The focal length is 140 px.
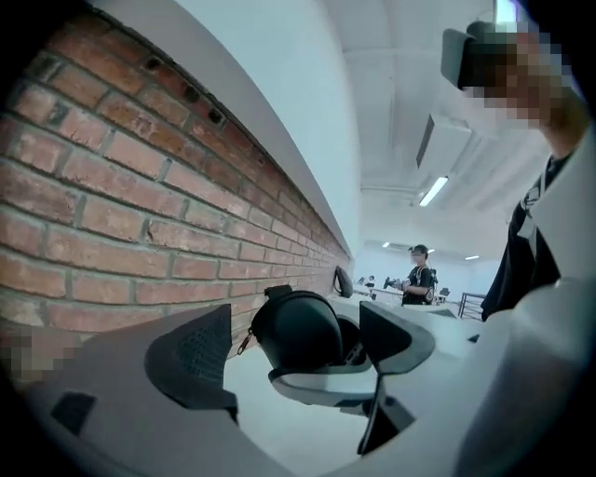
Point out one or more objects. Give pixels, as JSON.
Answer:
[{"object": "case", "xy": [300, 326]}]

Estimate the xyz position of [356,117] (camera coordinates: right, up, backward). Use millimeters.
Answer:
(765, 1531, -1420)

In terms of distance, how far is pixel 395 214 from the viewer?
148.19 inches

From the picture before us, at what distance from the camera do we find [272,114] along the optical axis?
0.232 m

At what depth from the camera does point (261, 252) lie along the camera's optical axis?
1.576 feet

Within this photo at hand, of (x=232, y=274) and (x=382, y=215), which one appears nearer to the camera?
(x=232, y=274)

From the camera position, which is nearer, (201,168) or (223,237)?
(201,168)

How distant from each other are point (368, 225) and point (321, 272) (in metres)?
3.601

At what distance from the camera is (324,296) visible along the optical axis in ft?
5.075

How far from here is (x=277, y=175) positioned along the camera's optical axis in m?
0.500

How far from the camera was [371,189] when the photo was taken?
2740mm

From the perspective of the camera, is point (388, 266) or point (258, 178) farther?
point (388, 266)

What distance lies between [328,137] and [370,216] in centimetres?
424.9

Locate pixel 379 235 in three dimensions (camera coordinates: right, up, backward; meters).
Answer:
(2.539, 0.032, -3.970)

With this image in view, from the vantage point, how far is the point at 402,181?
2.526 m

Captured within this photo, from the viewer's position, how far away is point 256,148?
0.384 meters

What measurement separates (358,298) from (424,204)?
283.3 cm

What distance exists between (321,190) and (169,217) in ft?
1.569
